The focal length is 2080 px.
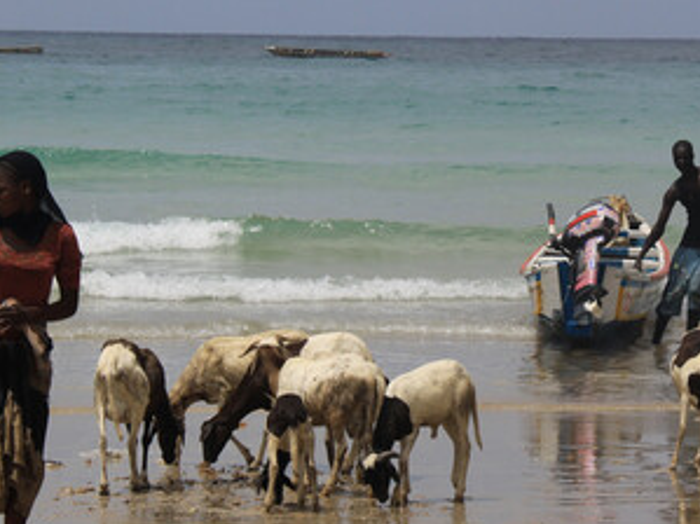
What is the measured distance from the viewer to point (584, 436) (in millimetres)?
13435

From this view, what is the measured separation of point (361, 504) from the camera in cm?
1086

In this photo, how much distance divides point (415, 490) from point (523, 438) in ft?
6.73

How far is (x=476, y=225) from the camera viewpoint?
102 feet

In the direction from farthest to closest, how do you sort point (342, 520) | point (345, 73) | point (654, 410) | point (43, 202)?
point (345, 73), point (654, 410), point (342, 520), point (43, 202)

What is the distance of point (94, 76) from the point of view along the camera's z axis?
73087 mm

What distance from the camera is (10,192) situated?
819cm

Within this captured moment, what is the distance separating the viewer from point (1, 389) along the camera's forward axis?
8.22 m

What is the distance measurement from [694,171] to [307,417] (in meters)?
6.20

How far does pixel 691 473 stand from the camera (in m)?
11.9

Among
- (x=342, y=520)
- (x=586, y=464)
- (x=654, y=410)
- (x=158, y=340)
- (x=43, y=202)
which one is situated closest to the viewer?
(x=43, y=202)

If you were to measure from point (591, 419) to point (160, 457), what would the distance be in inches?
127

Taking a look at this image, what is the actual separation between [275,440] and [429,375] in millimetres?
891

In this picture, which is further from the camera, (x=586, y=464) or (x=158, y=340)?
(x=158, y=340)

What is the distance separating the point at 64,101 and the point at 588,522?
47.4m

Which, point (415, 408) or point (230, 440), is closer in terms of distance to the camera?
point (415, 408)

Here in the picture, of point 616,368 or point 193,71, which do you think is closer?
point 616,368

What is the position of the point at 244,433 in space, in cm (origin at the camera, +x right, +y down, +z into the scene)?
(-71, 115, 1391)

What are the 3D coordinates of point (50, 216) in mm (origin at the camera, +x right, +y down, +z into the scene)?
(-1198, -182, 8367)

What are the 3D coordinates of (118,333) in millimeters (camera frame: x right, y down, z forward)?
(-2129, 658, 19164)

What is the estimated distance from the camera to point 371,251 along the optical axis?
28526 millimetres

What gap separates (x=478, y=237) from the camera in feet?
97.3

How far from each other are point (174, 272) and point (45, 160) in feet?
50.5
